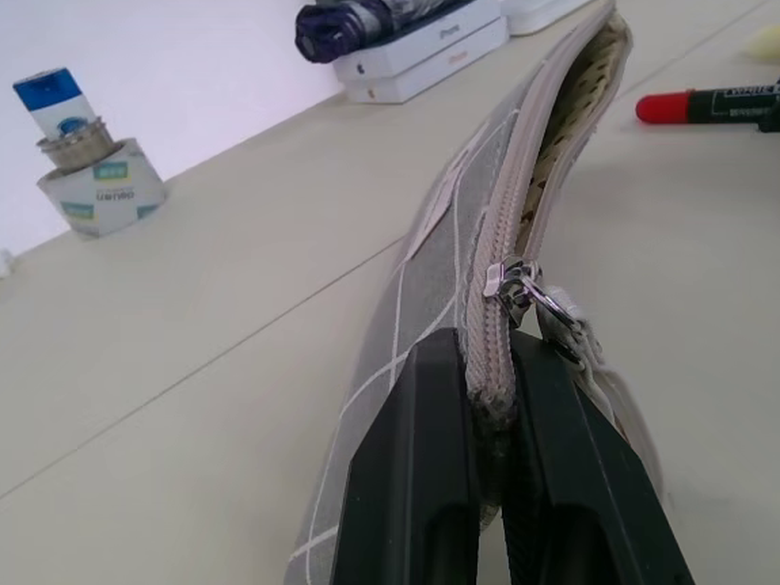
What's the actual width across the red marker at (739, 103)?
1.8 centimeters.
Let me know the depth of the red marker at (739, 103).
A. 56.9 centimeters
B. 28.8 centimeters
B.
